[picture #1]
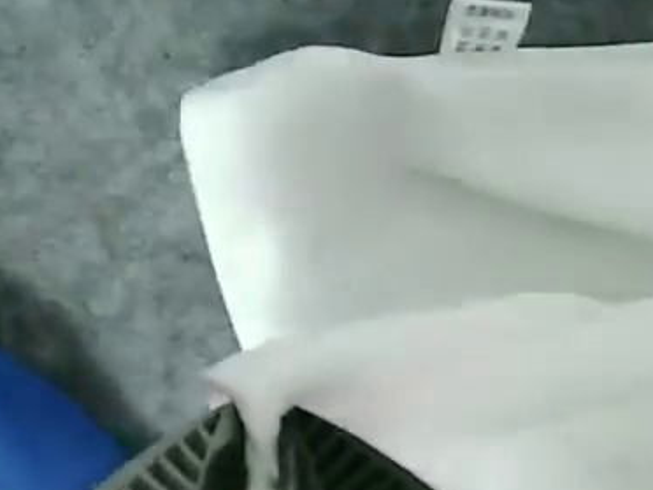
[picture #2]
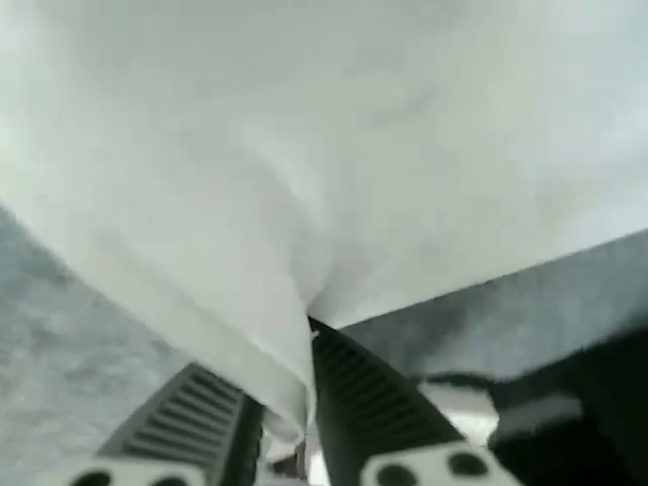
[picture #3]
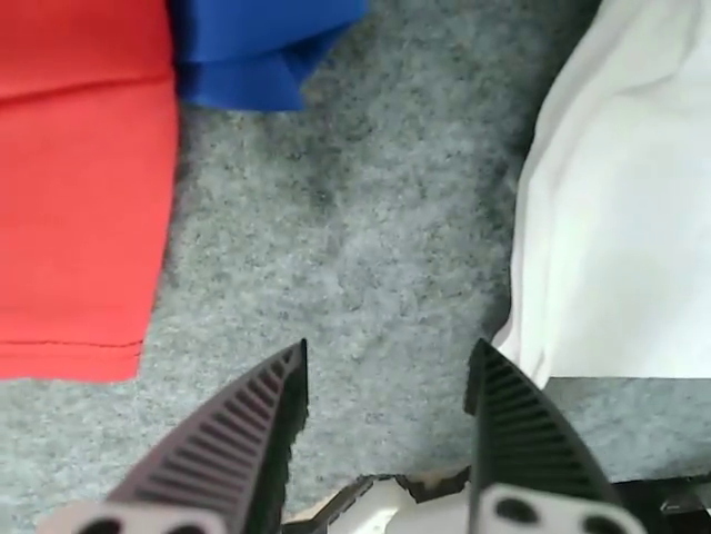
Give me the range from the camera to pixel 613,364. 0.204 m
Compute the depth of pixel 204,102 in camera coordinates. 0.095 m
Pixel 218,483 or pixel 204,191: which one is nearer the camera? Pixel 218,483
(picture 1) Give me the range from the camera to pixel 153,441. 0.185 m
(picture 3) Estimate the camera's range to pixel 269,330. 0.166 m
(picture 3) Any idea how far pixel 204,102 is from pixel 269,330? 0.088 m
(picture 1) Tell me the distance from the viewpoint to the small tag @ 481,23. 0.167 m
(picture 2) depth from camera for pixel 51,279 0.131 m
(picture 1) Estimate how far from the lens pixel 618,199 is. 0.162 m
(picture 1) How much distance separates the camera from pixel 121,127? 0.170 m
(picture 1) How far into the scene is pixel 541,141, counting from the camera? 0.160 m
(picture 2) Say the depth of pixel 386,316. 0.184 m
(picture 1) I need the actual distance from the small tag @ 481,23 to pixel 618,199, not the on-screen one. 0.046 m
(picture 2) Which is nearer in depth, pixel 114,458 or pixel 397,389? Pixel 114,458
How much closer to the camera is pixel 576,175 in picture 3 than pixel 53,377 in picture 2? 0.022 m
